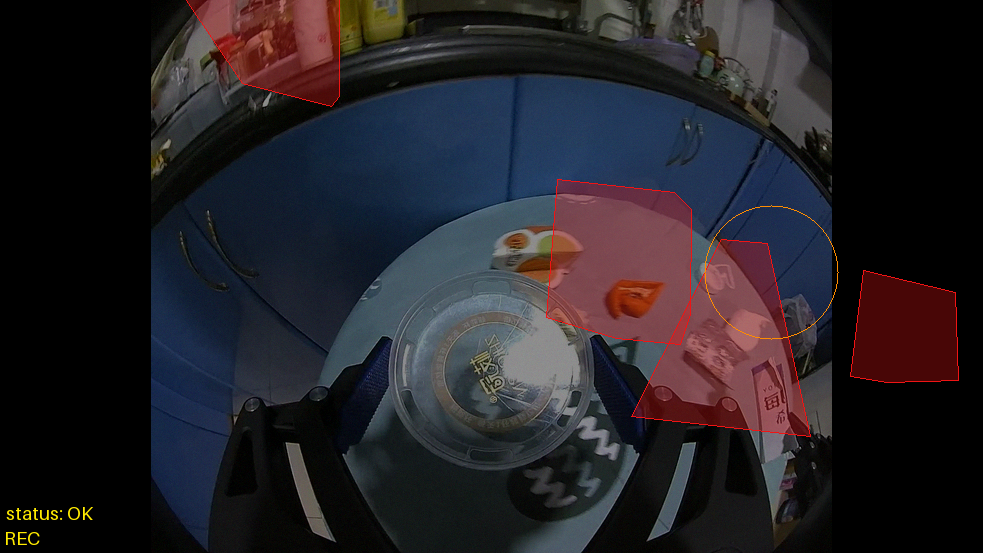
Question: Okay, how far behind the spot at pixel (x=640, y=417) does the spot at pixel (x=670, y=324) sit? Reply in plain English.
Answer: Measured from the camera, the spot at pixel (x=670, y=324) sits behind the spot at pixel (x=640, y=417) by 14.6 centimetres.

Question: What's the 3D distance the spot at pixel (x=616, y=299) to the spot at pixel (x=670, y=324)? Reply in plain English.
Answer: The spot at pixel (x=616, y=299) and the spot at pixel (x=670, y=324) sit about 6.9 centimetres from each other.

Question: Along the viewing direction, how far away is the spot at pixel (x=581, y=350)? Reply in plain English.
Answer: The estimated depth of the spot at pixel (x=581, y=350) from the camera is 11.0 centimetres.

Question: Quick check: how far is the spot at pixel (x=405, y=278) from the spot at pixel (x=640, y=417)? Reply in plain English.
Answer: distance from the spot at pixel (x=405, y=278) to the spot at pixel (x=640, y=417) is roughly 22.2 centimetres

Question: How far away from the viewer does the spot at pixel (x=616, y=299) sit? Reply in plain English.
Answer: Seen from the camera, the spot at pixel (x=616, y=299) lies at a depth of 21.2 centimetres.

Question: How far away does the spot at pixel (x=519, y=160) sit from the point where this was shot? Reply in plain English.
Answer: Seen from the camera, the spot at pixel (x=519, y=160) lies at a depth of 28.1 centimetres.

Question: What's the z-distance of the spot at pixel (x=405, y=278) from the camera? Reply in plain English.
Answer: The distance between the camera and the spot at pixel (x=405, y=278) comes out to 24.0 centimetres.

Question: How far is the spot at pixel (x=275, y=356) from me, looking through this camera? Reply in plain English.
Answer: The estimated depth of the spot at pixel (x=275, y=356) from the camera is 36.8 centimetres.

